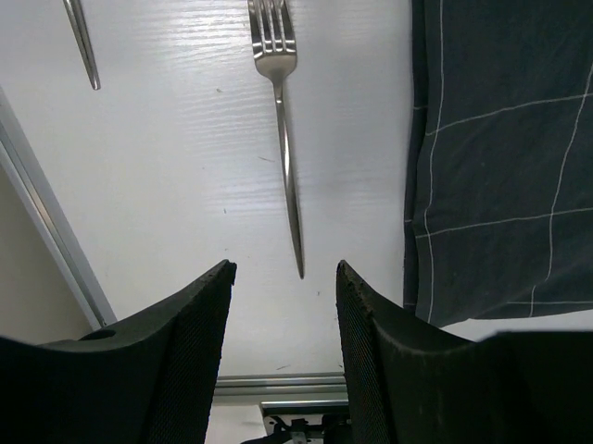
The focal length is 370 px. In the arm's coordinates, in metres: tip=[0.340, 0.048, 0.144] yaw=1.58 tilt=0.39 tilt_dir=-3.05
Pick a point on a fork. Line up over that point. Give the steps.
Fork: pixel (283, 139)
Going straight down, the gripper lands at: (296, 162)
Error right in the image ≈ -0.009 m
Error up in the image ≈ 0.018 m
Image right, in the arm's axes = (cos(yaw), sin(yaw)) = (cos(1.58), sin(1.58)) = (-0.009, 1.000)
Image up, in the arm's axes = (-sin(yaw), cos(yaw)) = (-1.000, -0.009)
Move = error right × image right + error up × image up = -0.009 × (-0.009, 1.000) + 0.018 × (-1.000, -0.009) = (-0.018, -0.009) m
Goal = tip + move = (0.340, 0.048) + (-0.018, -0.009) = (0.322, 0.039) m
Length of the move = √((-0.018)² + (-0.009)²) = 0.02012 m
Lined up to begin with (within 0.02 m)? 0.02012 ≥ 0.02, so no
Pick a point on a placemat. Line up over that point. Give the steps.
Placemat: pixel (505, 157)
Going straight down, the gripper lands at: (296, 162)
Error right in the image ≈ 0.147 m
Error up in the image ≈ 0.008 m
Image right, in the arm's axes = (cos(yaw), sin(yaw)) = (cos(1.58), sin(1.58)) = (-0.009, 1.000)
Image up, in the arm's axes = (-sin(yaw), cos(yaw)) = (-1.000, -0.009)
Move = error right × image right + error up × image up = 0.147 × (-0.009, 1.000) + 0.008 × (-1.000, -0.009) = (-0.009, 0.147) m
Goal = tip + move = (0.340, 0.048) + (-0.009, 0.147) = (0.331, 0.195) m
Length of the move = √((-0.009)² + 0.147²) = 0.147 m
Lined up to begin with (within 0.02 m)? 0.147 ≥ 0.02, so no
